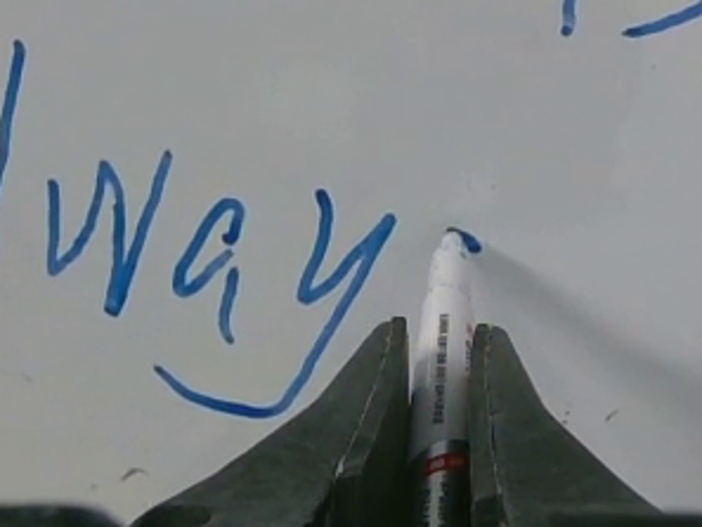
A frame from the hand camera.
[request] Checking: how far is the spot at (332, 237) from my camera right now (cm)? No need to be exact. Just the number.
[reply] 21
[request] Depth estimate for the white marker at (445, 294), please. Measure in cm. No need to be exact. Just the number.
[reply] 17
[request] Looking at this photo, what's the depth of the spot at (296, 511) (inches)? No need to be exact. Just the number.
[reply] 3
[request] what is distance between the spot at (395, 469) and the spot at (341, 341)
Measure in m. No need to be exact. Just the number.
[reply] 0.10
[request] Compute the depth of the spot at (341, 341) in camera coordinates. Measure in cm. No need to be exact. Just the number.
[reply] 22
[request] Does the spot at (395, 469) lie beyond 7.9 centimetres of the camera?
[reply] Yes.
